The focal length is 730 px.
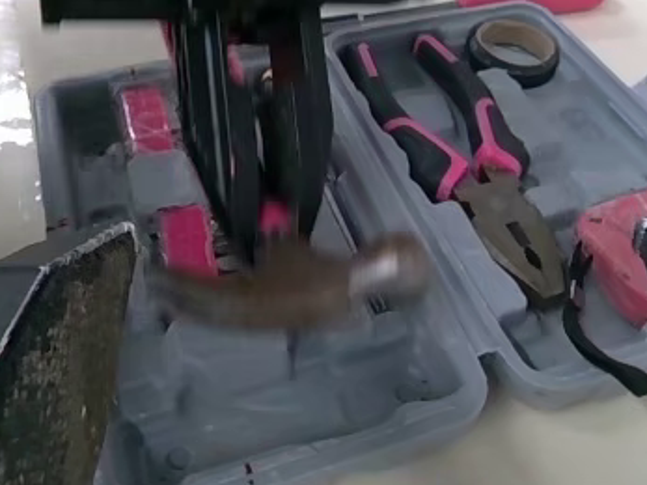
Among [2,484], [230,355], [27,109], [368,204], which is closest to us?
[2,484]

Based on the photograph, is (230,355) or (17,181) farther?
(17,181)

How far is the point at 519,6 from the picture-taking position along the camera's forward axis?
0.36 m

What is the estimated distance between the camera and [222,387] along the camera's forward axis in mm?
219

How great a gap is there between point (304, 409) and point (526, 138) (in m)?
0.15

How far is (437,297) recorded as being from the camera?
24.0 centimetres

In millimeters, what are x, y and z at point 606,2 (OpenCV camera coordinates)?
(163, -138, 412)

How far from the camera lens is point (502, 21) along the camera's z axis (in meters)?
0.35

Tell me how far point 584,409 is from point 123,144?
0.19 m

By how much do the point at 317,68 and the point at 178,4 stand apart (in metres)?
0.04

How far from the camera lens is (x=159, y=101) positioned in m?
0.30

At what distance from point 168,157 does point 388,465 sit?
136mm

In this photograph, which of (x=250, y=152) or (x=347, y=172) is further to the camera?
(x=347, y=172)

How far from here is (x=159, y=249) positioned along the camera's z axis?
244 mm

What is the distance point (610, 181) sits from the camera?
0.948 ft

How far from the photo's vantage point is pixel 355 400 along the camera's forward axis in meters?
0.22

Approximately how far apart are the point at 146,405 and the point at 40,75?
0.664ft

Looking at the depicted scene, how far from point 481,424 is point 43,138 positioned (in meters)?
0.20

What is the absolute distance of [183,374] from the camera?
22.1 centimetres

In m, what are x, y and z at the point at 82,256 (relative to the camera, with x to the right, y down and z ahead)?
(-0.027, 0.001, 0.081)

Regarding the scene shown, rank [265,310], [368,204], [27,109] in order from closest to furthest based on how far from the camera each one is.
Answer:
[265,310] → [368,204] → [27,109]

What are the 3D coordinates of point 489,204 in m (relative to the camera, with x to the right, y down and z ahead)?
(0.061, -0.014, 0.270)
